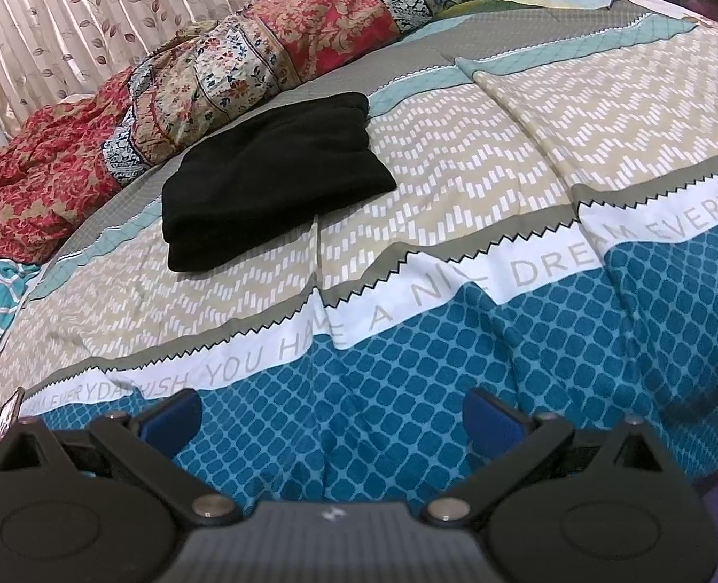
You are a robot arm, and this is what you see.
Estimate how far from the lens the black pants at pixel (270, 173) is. Around 12.7 in
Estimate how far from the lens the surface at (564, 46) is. Around 15.4 in
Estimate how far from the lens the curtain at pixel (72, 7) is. Around 32.7 in
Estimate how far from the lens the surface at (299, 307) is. Around 10.2 in
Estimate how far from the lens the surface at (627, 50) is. Around 13.1 in
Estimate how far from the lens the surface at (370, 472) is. Around 6.3 in
